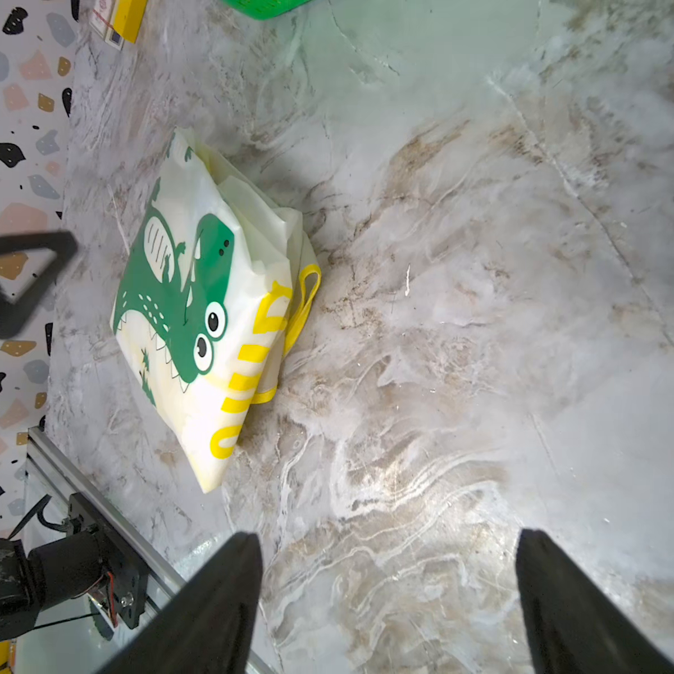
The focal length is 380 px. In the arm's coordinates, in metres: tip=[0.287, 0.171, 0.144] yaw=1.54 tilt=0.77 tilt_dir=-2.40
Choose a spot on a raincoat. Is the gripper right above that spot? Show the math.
Raincoat: at (185, 303)
Spot straight below the gripper: (528, 449)
Gap right in the picture ≈ -0.222 m
Gap up in the picture ≈ 0.081 m
Picture right, in the arm's axes = (cos(yaw), sin(yaw)) = (cos(1.54), sin(1.54)) = (0.031, 1.000)
Picture up, in the arm's axes = (-sin(yaw), cos(yaw)) = (-1.000, 0.031)
Move = gap right · picture right + gap up · picture up = -0.222 · (0.031, 1.000) + 0.081 · (-1.000, 0.031) = (-0.088, -0.219) m
Goal = tip + move = (0.287, 0.171) + (-0.088, -0.219) = (0.199, -0.048) m
Distance to move = √((-0.088)² + (-0.219)²) = 0.236 m
Lined up (within 0.02 m)? 0.236 ≥ 0.02, so no
